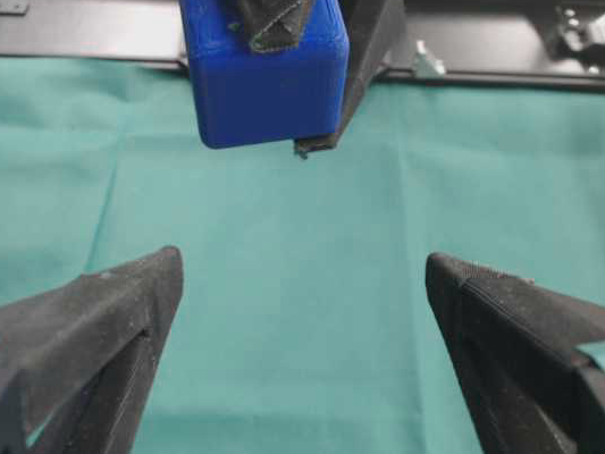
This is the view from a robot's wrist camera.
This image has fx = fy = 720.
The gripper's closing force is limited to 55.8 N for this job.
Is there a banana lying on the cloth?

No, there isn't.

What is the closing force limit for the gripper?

55.8 N

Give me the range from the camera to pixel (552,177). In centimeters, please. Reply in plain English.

Estimated at 61.9 cm.

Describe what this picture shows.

A shiny blue object with dark tape-like strips near it sits at the top of the view, over a creased green cloth, with two dark gripper fingers reaching in from the lower corners and a metal rail along the far edge.

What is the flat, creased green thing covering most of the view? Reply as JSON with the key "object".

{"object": "cloth"}

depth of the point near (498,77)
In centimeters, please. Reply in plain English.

Roughly 68.7 cm from the viewpoint.

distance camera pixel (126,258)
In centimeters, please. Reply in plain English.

About 53.6 cm.

